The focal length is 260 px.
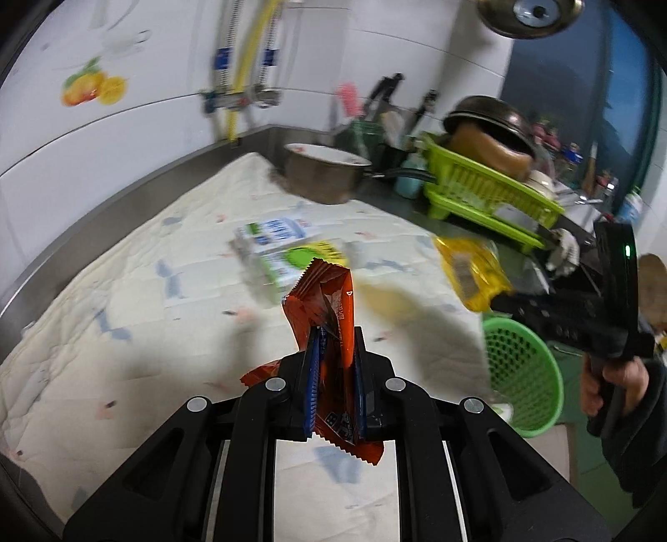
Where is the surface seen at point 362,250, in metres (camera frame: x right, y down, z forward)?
(0.044, -0.031, 0.422)

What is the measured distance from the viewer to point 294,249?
1.058 ft

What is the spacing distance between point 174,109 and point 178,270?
25.3 centimetres

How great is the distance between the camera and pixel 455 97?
2.053 feet

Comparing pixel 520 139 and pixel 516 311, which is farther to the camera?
pixel 520 139

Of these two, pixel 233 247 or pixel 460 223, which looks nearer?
pixel 233 247

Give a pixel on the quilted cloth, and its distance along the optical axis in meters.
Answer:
(125,317), 0.232 meters

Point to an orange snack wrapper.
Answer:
(329,300)

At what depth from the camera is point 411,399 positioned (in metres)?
0.066

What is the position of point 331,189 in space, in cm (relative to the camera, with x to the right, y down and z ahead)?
(-0.9, -16.3, 50.6)

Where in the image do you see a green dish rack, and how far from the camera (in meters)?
(488,188), 0.511 meters

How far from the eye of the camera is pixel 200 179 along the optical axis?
389mm

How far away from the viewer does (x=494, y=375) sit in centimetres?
52.0

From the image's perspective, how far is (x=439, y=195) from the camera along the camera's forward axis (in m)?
0.565

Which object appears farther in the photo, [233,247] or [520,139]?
[520,139]

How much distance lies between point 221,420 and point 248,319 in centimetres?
22.9

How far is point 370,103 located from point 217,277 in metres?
0.727

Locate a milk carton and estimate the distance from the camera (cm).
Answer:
(275, 234), 34.3 cm

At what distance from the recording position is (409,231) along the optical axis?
0.509m

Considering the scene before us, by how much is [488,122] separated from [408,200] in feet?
1.006

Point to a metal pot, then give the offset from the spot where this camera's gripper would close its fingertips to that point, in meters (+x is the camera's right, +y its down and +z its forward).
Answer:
[325,175], offset (-0.020, -0.220, 0.355)

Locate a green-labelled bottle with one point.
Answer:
(300, 263)

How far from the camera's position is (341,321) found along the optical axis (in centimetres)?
10.4
